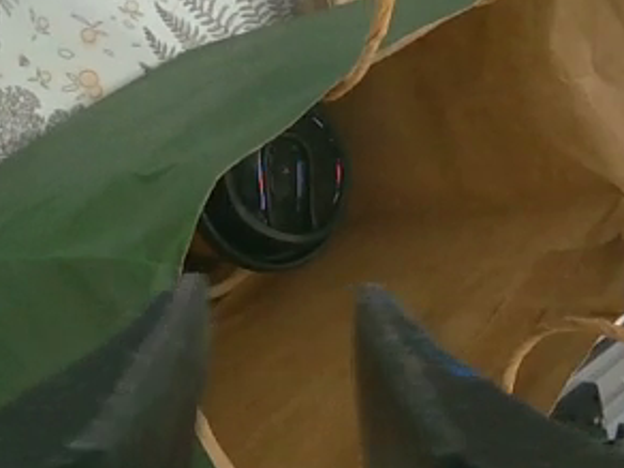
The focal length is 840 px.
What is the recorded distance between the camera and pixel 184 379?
0.108 meters

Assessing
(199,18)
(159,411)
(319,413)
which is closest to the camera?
(159,411)

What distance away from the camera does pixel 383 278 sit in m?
0.375

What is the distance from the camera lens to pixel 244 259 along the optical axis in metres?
0.373

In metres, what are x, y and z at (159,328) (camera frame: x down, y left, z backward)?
(0.013, 0.021, -0.114)

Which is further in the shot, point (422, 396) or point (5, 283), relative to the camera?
point (5, 283)

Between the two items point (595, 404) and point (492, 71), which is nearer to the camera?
point (492, 71)

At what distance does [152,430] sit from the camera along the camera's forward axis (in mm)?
87

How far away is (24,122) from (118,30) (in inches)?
3.09

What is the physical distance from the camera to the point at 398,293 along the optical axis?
0.359 metres

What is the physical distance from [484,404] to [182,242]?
0.302ft

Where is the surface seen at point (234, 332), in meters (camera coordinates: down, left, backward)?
(0.045, 0.036, -0.390)

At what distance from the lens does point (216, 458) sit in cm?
17.9

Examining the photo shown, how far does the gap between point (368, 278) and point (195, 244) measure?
85 millimetres

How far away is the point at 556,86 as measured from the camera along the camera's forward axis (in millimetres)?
329

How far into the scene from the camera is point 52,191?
0.245m

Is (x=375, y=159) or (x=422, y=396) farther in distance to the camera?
(x=375, y=159)

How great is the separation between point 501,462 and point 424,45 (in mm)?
302

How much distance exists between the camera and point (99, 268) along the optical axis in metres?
0.187

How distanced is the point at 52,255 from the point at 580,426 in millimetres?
638

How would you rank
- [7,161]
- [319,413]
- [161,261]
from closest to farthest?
[161,261]
[319,413]
[7,161]

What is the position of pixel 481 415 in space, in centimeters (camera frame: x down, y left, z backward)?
(1.9, -1.7, -8.7)
